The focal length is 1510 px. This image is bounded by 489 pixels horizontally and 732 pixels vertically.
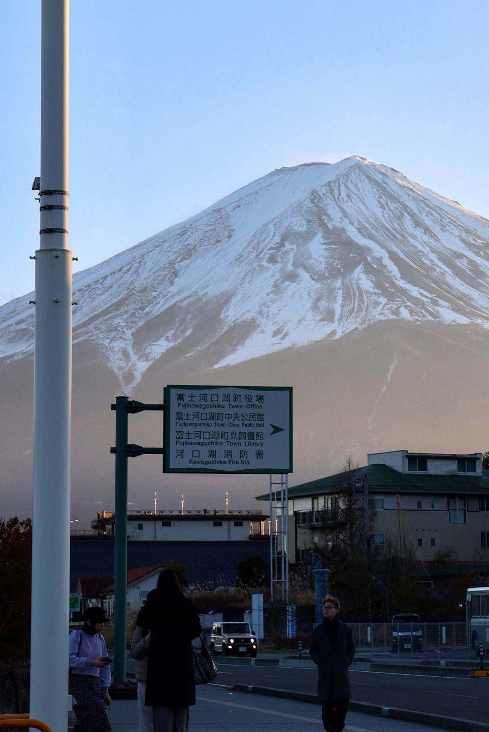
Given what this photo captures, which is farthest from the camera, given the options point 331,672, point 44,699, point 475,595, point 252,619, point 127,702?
point 252,619

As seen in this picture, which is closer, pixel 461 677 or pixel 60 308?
pixel 60 308

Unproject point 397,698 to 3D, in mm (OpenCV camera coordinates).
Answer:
(2747, 5916, 27393)

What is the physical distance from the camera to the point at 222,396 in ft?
84.0

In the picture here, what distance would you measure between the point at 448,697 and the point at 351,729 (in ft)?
28.7

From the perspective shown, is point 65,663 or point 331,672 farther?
point 331,672

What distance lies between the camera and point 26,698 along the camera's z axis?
18.0 metres

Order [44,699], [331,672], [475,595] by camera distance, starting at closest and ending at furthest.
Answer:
[44,699]
[331,672]
[475,595]

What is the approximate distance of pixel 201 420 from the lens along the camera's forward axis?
83.4ft

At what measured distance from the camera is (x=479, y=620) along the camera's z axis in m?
58.5

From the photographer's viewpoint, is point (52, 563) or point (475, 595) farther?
point (475, 595)

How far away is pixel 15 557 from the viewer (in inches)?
762

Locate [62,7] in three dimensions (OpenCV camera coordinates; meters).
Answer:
(-1.51, -2.97, 12.50)

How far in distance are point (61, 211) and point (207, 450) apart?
1354 centimetres

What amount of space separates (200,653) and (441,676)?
25810 mm

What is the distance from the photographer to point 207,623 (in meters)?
69.7

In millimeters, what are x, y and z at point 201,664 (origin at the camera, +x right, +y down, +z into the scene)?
(-359, 2564, 13331)

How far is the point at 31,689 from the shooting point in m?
11.6

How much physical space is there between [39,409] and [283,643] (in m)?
61.5

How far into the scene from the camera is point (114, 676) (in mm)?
27382

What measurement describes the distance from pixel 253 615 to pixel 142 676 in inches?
2291

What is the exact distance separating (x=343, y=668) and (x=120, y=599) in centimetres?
1081

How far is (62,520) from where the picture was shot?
1191cm
